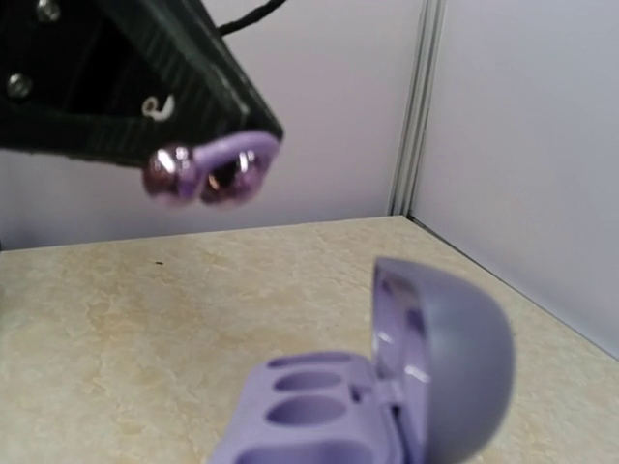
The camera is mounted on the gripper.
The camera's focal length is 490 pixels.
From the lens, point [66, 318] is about 528 millimeters away.
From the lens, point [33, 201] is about 690 millimeters away.
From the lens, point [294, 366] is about 95 millimeters away.
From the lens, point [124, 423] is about 402 millimeters away.
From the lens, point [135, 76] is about 146 millimeters away.
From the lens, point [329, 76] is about 824 millimeters away.
